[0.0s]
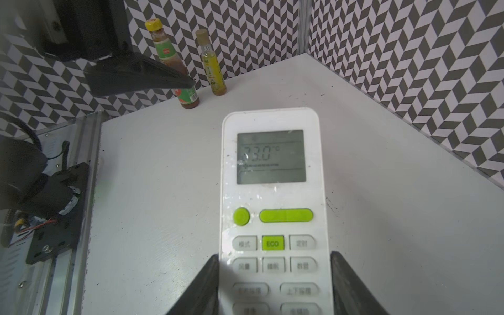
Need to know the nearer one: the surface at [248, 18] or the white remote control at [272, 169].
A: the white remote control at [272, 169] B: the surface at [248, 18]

A: the white remote control at [272, 169]

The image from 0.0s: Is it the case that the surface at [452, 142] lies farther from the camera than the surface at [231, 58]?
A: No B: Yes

A: No

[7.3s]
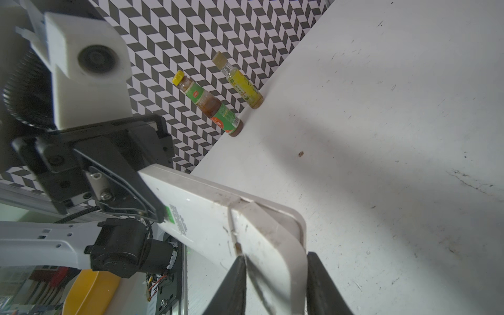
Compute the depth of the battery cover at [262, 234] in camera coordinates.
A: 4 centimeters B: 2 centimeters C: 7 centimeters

C: 7 centimeters

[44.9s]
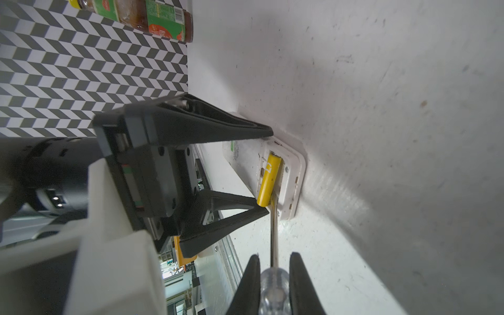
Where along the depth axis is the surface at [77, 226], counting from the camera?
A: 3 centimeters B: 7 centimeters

B: 7 centimeters

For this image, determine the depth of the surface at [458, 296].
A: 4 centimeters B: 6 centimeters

B: 6 centimeters

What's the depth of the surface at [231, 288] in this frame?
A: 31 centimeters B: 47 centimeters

A: 31 centimeters

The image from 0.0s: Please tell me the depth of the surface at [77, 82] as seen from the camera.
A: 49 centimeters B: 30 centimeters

A: 49 centimeters

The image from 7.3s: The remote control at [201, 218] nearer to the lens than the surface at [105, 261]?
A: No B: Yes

B: Yes

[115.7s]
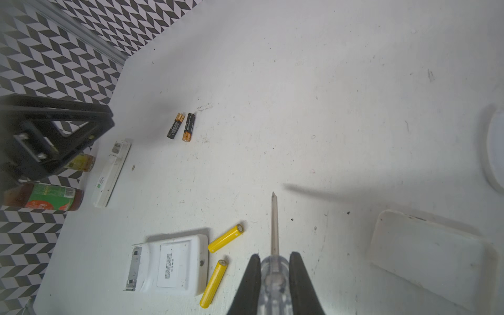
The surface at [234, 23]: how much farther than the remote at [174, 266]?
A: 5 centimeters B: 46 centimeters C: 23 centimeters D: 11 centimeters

D: 11 centimeters

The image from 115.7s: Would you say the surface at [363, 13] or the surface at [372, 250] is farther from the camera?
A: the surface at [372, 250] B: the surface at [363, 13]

B: the surface at [363, 13]

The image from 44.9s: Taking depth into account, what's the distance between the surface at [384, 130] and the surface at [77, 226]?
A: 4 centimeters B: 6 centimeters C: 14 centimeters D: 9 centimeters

C: 14 centimeters

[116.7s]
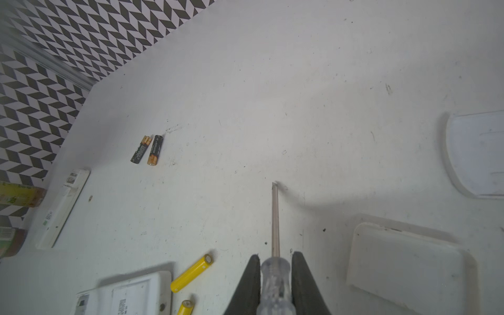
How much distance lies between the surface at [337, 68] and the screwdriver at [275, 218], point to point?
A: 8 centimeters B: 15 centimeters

B: 15 centimeters

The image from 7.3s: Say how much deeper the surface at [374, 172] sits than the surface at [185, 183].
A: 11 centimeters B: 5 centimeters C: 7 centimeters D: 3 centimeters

A: 11 centimeters

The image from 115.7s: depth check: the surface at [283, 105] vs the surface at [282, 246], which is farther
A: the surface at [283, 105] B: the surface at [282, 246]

A: the surface at [283, 105]

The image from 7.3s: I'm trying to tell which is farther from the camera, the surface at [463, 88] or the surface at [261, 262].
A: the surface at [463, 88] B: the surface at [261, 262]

A: the surface at [463, 88]

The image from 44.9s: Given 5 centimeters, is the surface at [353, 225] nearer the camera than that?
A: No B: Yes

A: No

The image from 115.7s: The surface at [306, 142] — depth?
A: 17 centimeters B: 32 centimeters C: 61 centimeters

A: 17 centimeters

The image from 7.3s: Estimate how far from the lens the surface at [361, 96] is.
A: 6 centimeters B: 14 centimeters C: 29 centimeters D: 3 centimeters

C: 29 centimeters

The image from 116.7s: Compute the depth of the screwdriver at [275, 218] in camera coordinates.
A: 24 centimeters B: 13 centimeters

B: 13 centimeters

